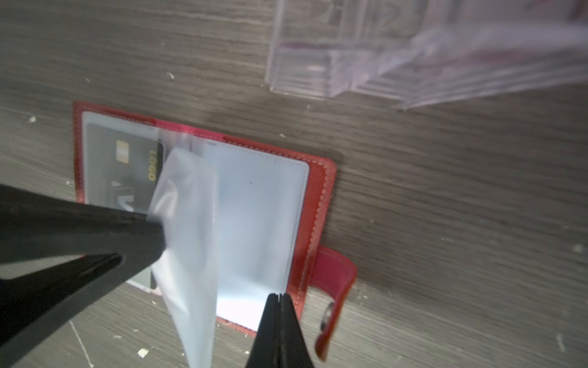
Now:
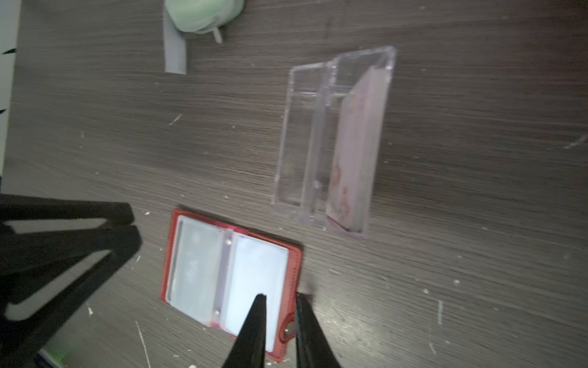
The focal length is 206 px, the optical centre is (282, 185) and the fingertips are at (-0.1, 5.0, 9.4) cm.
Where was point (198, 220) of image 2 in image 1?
[123, 120]
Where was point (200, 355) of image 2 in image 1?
[152, 338]
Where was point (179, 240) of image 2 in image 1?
[93, 160]
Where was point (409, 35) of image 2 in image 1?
out of view
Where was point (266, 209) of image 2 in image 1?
[253, 95]
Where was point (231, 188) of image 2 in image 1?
[180, 55]
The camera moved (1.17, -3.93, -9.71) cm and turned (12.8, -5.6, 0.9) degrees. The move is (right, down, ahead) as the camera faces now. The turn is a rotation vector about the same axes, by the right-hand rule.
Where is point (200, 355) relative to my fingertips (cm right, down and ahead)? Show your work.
Same point in image 1: (152, 338)
Lens distortion: small
Without the rotation = (152, 338) rotated by (-12.8, 5.6, -0.9) degrees = (157, 414)
Parallax in y = 414 - 355 = 59 px
Pixels from centre = 414 - 185 = 229 px
Depth = (focal length · move down - pixels from centre · move ahead) / parallax = (206 · (-3.93) - 229 · (-9.71)) / 59 = (-809.58 - (-2223.59)) / 59 = 1414.01 / 59 = 24.0 cm
Right of the camera ≈ -9.5 cm
Down from the camera ≈ 18.6 cm
From the fingertips = (right, down, depth) - fingertips = (-9.5, 18.6, 24.0) - (-0.1, 5.0, 9.4) = (-9.4, 13.6, 14.6) cm
If I closed now, would that point be between the fingertips? no
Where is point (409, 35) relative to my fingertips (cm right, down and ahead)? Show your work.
Same point in image 1: out of view, so can't triangulate
Depth ≈ 16.5 cm
Right of the camera ≈ 10.3 cm
Down from the camera ≈ -11.3 cm
From the fingertips = (right, down, depth) - fingertips = (10.3, -11.3, 16.5) - (-0.1, 5.0, 9.4) = (10.4, -16.3, 7.1) cm
If I closed now, would that point be between the fingertips? no
